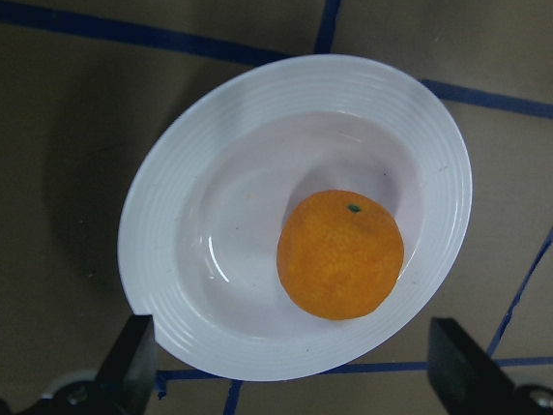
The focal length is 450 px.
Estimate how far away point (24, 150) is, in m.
0.250
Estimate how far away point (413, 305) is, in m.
0.325
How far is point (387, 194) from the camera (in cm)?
30.2
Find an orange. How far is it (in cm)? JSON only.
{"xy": [341, 251], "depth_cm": 24.4}
